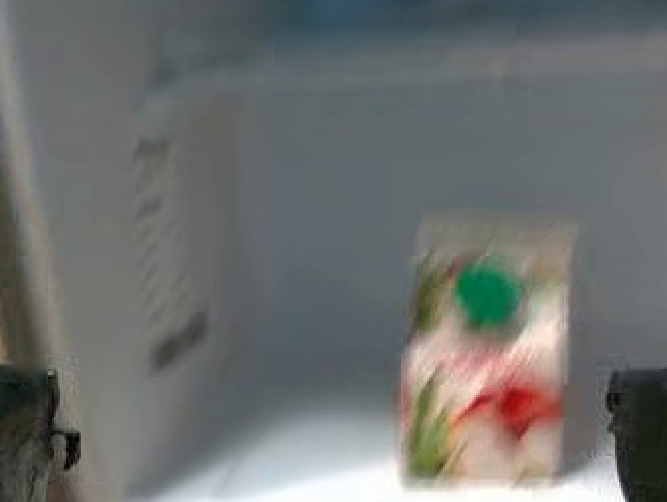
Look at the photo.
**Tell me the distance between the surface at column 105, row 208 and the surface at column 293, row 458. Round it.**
0.15 metres

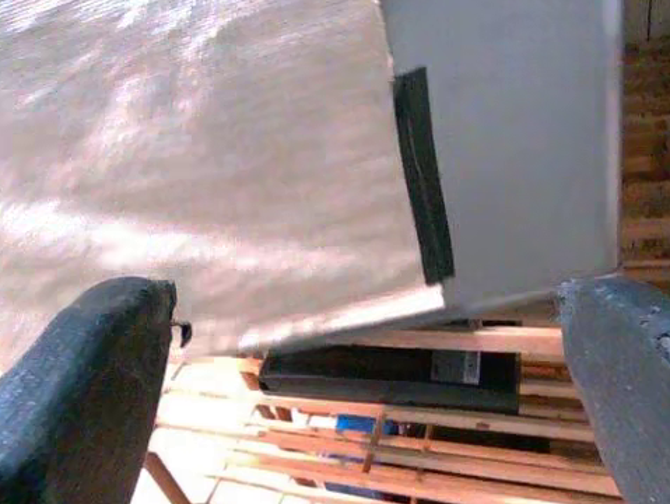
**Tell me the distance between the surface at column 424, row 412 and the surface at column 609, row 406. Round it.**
0.47 metres

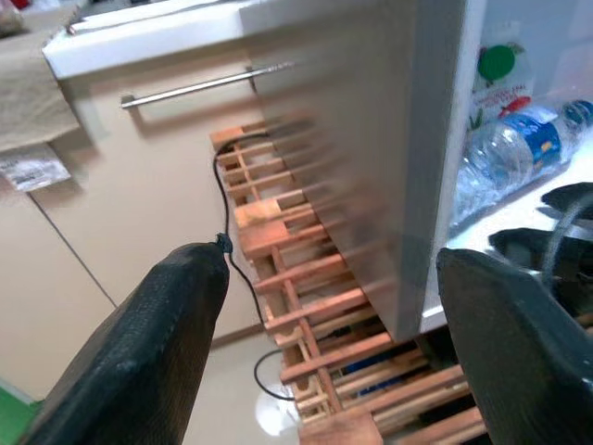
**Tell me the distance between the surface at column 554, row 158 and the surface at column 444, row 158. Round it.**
0.19 metres

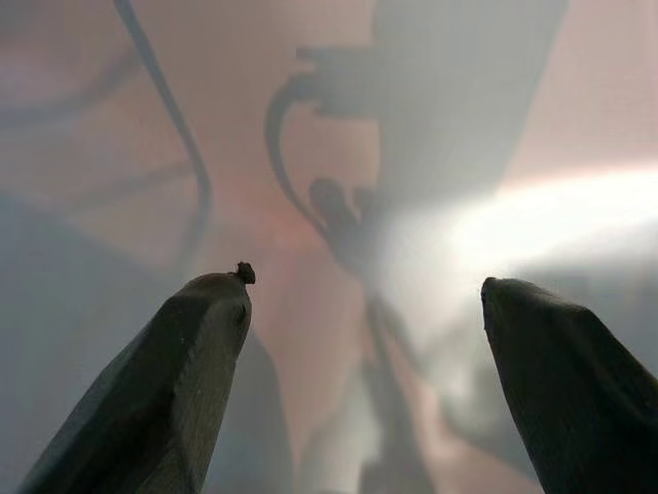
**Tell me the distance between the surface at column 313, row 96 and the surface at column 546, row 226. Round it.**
0.10 metres

